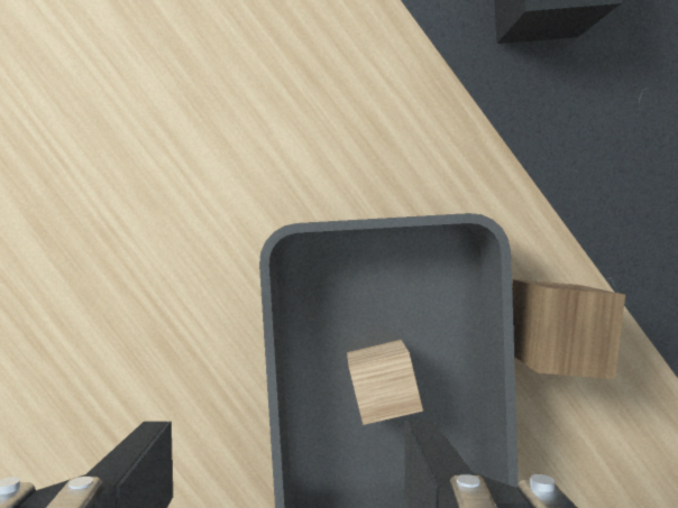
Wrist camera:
the cube at <384, 381> approach-axis distance ahead of gripper (centimetres) ... 9.8
the block at <567, 328> approach-axis distance ahead of gripper (centimetres) ... 8.4
the tray at <373, 306> approach-axis distance ahead of gripper (centimetres) ... 12.6
the spot at pixel <611, 25> approach-axis distance ahead of gripper (centimetres) ... 12.7
the spot at pixel <25, 427> approach-axis distance ahead of gripper (centimetres) ... 13.3
the spot at pixel <502, 150> approach-axis distance ahead of gripper (centimetres) ... 12.8
